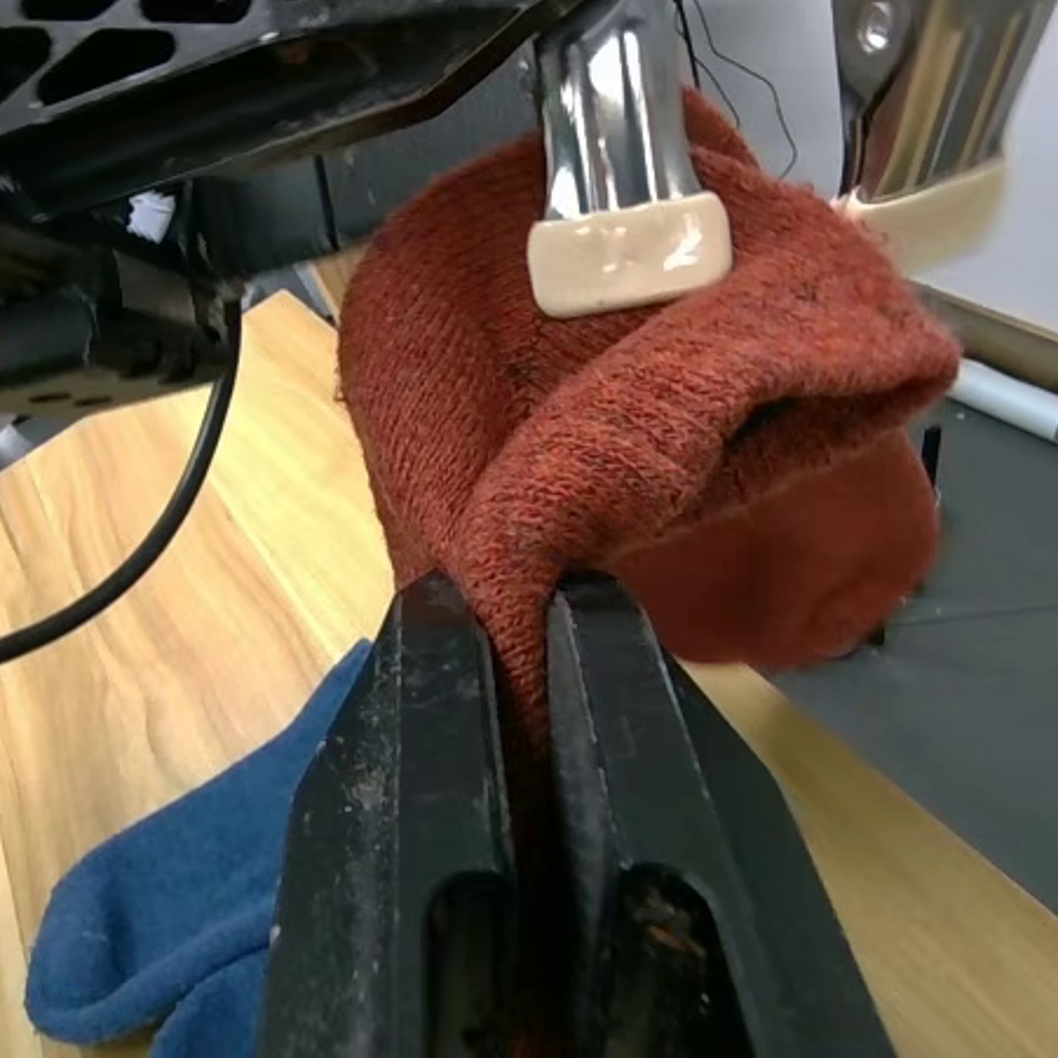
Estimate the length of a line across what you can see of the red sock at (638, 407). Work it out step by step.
Actual span ≈ 6.2 cm
Opposite edges: (373, 488), (931, 318)
Span in the image = √((931 - 373)² + (488 - 318)²) = 583 px
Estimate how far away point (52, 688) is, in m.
0.395
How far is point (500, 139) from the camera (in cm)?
10.7
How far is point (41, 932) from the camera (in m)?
0.290
